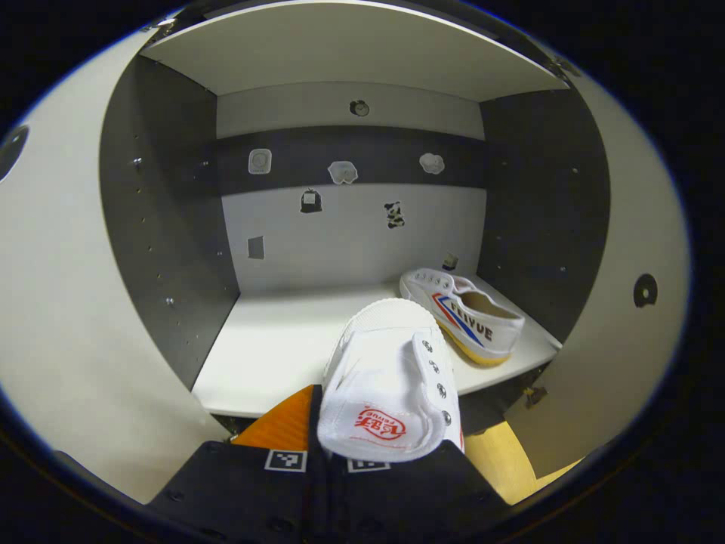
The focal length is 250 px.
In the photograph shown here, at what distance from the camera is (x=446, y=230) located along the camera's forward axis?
0.443 m

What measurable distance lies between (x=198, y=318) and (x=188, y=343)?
44mm

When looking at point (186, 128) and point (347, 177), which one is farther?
point (347, 177)

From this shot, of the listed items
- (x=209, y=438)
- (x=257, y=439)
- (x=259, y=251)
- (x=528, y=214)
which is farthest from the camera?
(x=259, y=251)

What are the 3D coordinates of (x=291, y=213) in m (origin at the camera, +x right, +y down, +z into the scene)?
(-0.114, -0.111, 0.376)

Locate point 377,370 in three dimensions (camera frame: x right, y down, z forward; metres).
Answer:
(0.009, 0.059, 0.118)

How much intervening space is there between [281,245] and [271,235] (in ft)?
0.085

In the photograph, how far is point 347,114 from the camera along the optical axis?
31.8cm

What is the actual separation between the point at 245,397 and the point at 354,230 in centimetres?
33.1

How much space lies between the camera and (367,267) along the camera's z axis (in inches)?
17.55

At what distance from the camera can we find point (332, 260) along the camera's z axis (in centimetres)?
42.7

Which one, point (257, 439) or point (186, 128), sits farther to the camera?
point (186, 128)

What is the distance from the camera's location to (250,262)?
1.298 feet

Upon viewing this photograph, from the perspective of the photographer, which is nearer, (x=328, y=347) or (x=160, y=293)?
(x=160, y=293)

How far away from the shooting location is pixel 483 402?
1.193ft

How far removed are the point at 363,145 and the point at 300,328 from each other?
0.341 meters

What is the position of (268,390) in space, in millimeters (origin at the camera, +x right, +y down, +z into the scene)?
(-96, 145, 215)

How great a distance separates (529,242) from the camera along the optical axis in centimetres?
32.1

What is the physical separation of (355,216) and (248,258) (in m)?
0.206

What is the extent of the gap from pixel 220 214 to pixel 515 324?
0.443 meters

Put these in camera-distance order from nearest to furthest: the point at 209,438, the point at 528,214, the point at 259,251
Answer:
1. the point at 209,438
2. the point at 528,214
3. the point at 259,251

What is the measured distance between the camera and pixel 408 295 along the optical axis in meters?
0.377

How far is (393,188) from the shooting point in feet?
1.282
